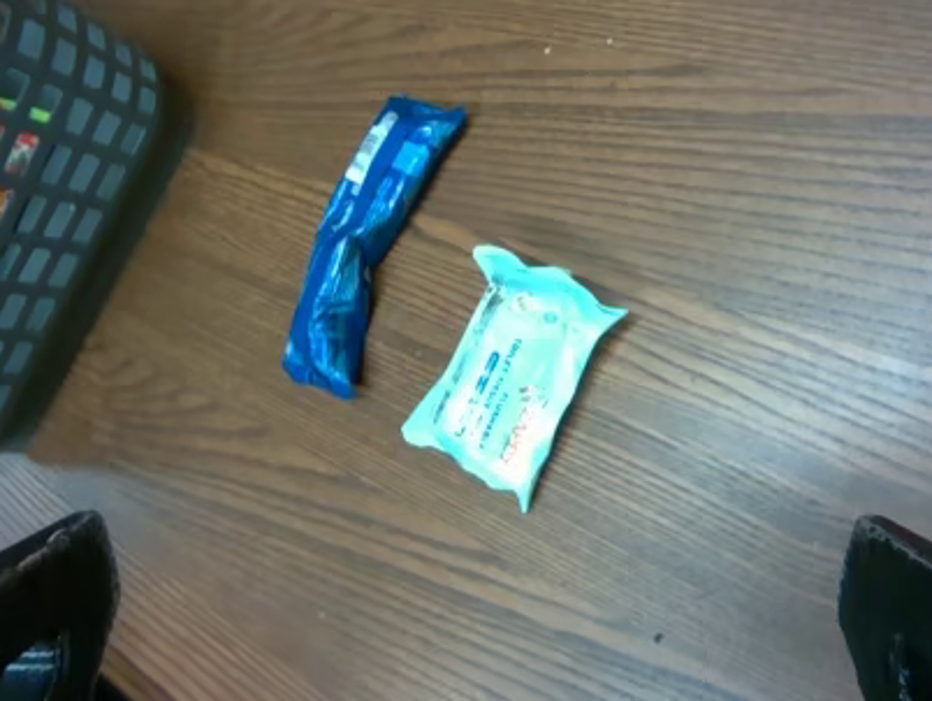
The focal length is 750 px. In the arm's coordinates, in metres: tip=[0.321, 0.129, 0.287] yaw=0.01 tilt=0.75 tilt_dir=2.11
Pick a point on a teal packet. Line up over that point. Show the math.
Teal packet: pixel (488, 414)
Going straight down, the gripper lands at: (739, 468)
Offset right in the picture ≈ -0.123 m
Offset up in the picture ≈ 0.025 m
Picture right, in the arm's axes = (cos(yaw), sin(yaw)) = (cos(0.01), sin(0.01)) = (1.000, 0.010)
Picture up, in the arm's axes = (-sin(yaw), cos(yaw)) = (-0.010, 1.000)
Move = offset right × picture right + offset up × picture up = -0.123 × (1.000, 0.010) + 0.025 × (-0.010, 1.000) = (-0.123, 0.024) m
New position = tip + move = (0.321, 0.129) + (-0.123, 0.024) = (0.198, 0.153) m
Distance to move = √((-0.123)² + 0.024²) = 0.125 m
Lined up already (within 0.02 m)? 0.125 ≥ 0.02, so no
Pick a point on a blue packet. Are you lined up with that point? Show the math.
Blue packet: pixel (416, 128)
Going straight down, the gripper lands at: (739, 468)
Offset right in the picture ≈ -0.169 m
Offset up in the picture ≈ 0.193 m
Picture right, in the arm's axes = (cos(yaw), sin(yaw)) = (cos(0.01), sin(0.01)) = (1.000, 0.010)
Picture up, in the arm's axes = (-sin(yaw), cos(yaw)) = (-0.010, 1.000)
Move = offset right × picture right + offset up × picture up = -0.169 × (1.000, 0.010) + 0.193 × (-0.010, 1.000) = (-0.171, 0.191) m
New position = tip + move = (0.321, 0.129) + (-0.171, 0.191) = (0.150, 0.320) m
Distance to move = √((-0.171)² + 0.191²) = 0.256 m
Lined up (within 0.02 m)? 0.256 ≥ 0.02, so no
